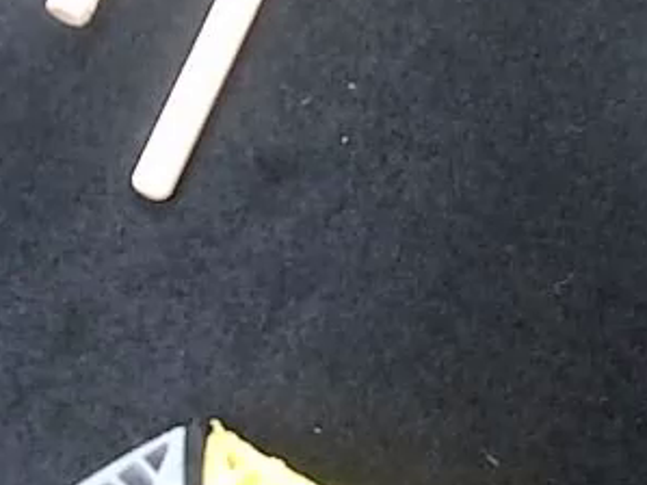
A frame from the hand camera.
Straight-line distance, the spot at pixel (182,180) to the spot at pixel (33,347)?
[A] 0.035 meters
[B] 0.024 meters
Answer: [A] 0.035 meters
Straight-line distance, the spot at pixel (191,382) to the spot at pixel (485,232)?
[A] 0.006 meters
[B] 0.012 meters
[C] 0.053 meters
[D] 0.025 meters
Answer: [C] 0.053 meters
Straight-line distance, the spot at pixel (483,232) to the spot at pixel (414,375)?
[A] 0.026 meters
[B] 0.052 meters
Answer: [A] 0.026 meters
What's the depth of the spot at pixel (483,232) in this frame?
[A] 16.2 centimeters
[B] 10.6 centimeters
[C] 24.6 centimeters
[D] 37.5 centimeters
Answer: [A] 16.2 centimeters
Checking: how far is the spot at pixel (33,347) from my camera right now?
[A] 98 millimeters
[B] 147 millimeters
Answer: [B] 147 millimeters
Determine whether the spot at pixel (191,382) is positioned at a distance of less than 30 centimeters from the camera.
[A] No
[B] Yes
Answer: [B] Yes
